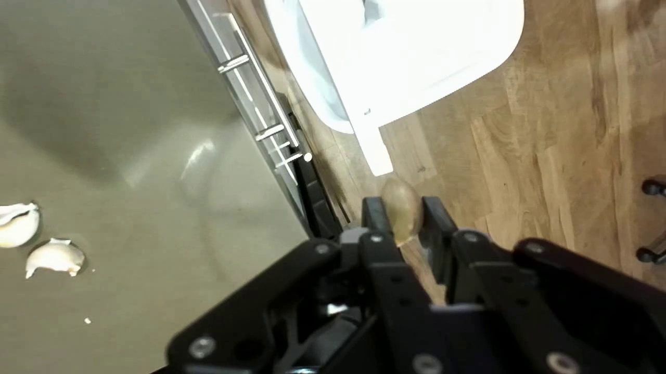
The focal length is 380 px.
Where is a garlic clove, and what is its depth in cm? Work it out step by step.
Location: (56, 256)
Edge pixels: (54, 238), (55, 270)
Span in pixels = √((55 − 54)² + (270 − 238)²) = 32 px
True span ≈ 2.3 cm
Distance from the camera = focal length × true span ÷ span in pixels = 380 × 2.3 ÷ 32 = 27.3 cm
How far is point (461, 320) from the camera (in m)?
0.093
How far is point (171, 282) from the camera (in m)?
0.310
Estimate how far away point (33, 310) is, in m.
0.296
